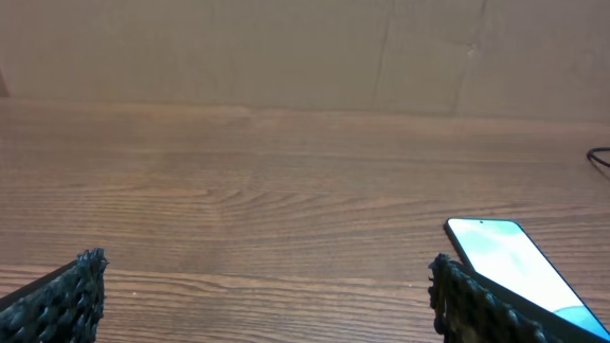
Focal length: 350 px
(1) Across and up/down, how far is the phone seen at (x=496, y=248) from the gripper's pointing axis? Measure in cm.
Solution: 21.4 cm to the right, 15.2 cm down
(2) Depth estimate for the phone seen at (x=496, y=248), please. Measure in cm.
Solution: Approximately 32.5 cm
